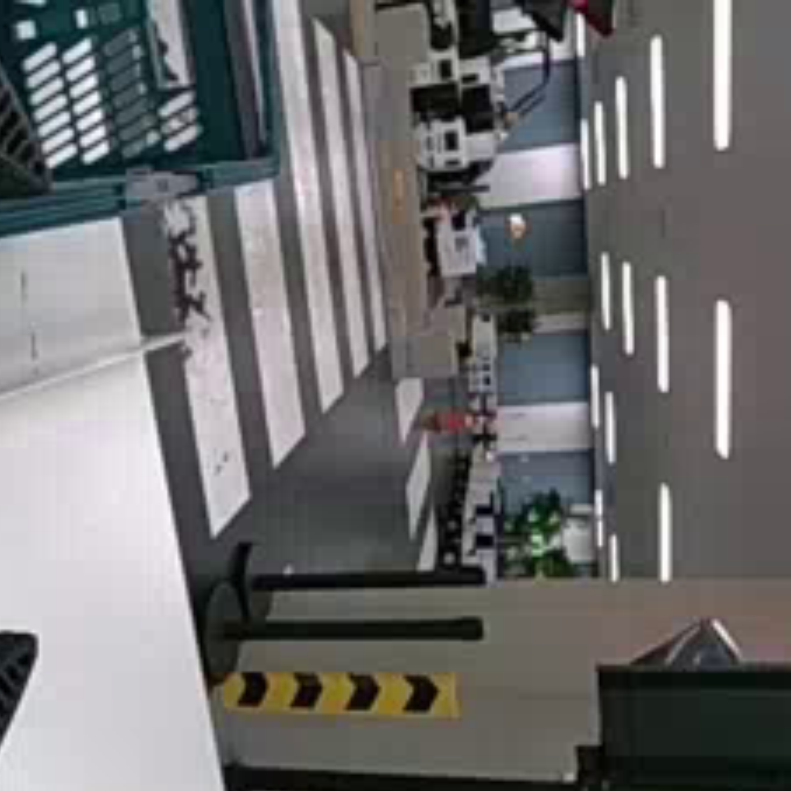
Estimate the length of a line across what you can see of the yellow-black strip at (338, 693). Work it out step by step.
Actual size ≈ 78.0 cm
Edge pixels: (222, 690), (456, 697)
Size in the image = √((456 - 222)² + (697 - 690)²) = 234 px
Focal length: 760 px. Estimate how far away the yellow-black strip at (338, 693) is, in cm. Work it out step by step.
Depth = focal length · actual size / size in the image = 760 · 78.0 / 234 = 253.3 cm
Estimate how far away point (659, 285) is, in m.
8.140
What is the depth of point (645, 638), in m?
2.541
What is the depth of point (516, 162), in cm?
1182.7
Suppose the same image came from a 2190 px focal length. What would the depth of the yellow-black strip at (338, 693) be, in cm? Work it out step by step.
Depth = focal length · actual size / size in the image = 2190 · 78.0 / 234 = 730.0 cm
